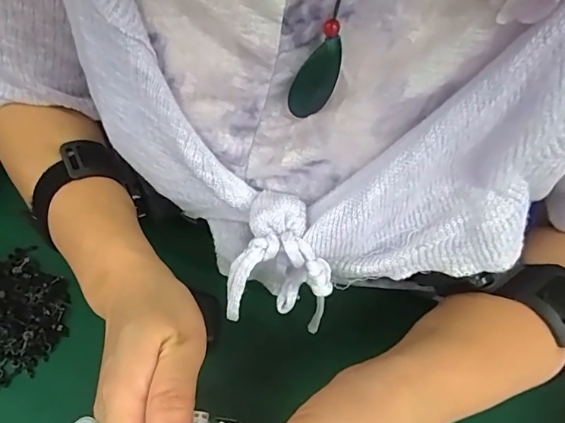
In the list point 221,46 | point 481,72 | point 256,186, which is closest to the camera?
point 481,72

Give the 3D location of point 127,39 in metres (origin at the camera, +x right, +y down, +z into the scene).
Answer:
(-0.067, -0.073, 0.195)

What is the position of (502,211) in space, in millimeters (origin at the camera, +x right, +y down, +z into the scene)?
(85, 1, 196)

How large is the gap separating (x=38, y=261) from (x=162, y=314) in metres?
0.190

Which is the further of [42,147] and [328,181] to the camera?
[42,147]

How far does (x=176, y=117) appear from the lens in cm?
20.8

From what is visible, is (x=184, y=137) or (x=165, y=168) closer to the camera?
(x=184, y=137)

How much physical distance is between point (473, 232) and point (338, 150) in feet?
0.214

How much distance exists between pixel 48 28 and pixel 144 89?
0.103 metres

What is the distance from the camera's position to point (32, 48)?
267 millimetres

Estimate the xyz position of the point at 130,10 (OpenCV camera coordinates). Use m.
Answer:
(-0.065, -0.083, 0.193)

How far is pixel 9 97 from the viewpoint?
293 mm

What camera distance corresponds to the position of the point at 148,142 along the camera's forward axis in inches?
8.98

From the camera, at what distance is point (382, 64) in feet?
0.630

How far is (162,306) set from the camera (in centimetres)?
21.4

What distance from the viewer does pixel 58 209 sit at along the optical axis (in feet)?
0.893

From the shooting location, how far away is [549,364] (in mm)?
234

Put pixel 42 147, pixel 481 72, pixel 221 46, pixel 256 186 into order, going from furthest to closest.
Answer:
1. pixel 42 147
2. pixel 256 186
3. pixel 221 46
4. pixel 481 72

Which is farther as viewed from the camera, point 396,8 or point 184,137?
point 184,137

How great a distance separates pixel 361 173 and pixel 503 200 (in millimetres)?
55

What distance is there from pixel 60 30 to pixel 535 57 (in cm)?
23.6

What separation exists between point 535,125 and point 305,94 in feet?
0.269

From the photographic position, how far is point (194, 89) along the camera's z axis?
0.685ft
